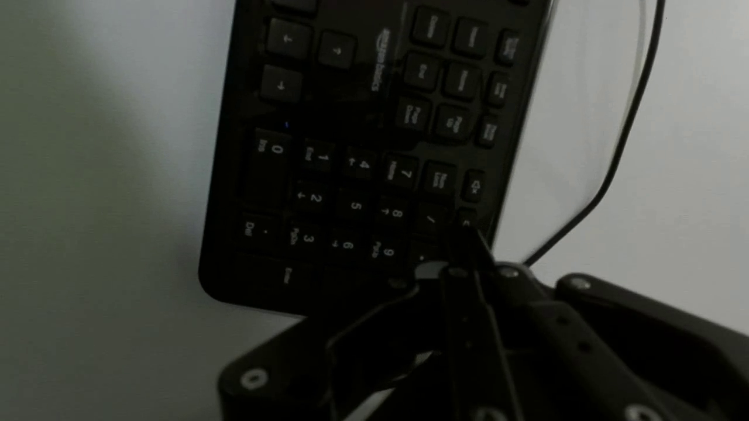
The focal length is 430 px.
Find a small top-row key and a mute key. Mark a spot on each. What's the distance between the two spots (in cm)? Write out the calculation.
Small top-row key: pixel (466, 216), depth ≈ 20.6 cm
Mute key: pixel (474, 186), depth ≈ 20.4 cm
Difference in the image plane ≈ 1.5 cm
Depth difference = 20.6 - 20.4 = 0.2 cm
Straight-line distance = √(difference in the image plane² + depth difference²) = √(1.5² + 0.2²) = 1.5 cm
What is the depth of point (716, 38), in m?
0.240
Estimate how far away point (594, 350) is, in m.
0.087
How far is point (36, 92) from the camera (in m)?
0.179
